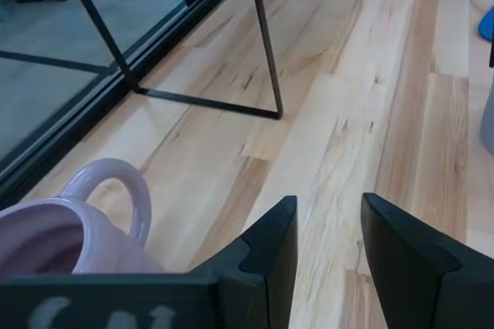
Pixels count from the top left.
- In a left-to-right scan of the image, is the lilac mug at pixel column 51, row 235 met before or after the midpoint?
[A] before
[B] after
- A
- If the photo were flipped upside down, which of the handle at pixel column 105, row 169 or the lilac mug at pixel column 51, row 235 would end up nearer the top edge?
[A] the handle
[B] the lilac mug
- B
